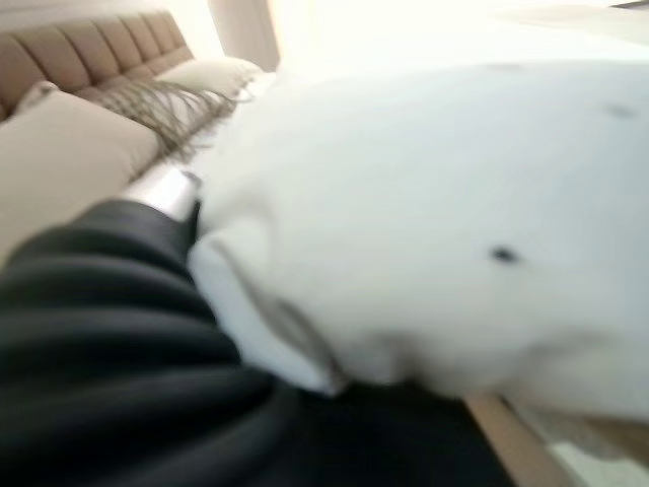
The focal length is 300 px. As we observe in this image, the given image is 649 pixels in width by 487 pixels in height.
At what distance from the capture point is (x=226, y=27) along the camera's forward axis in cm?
224.0

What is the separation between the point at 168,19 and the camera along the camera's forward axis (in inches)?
60.43

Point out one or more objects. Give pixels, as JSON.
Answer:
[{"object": "duvet", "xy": [437, 224]}]

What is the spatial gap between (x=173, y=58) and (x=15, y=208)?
132.6cm

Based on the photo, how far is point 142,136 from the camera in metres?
0.82

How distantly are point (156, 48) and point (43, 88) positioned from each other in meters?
0.72

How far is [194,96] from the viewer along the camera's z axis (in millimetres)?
998

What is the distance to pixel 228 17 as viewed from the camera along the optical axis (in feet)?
7.21

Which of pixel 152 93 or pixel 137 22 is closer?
pixel 152 93

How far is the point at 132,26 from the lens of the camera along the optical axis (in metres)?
1.27

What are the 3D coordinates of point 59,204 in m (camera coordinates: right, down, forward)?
(-0.456, -0.082, 0.577)

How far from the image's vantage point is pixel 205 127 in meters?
0.99

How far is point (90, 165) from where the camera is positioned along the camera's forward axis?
0.67 m

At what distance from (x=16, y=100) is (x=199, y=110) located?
18.64 inches

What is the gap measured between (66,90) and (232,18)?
5.742 ft

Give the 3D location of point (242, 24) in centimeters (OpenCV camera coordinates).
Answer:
(-41.4, -166.5, 226.1)
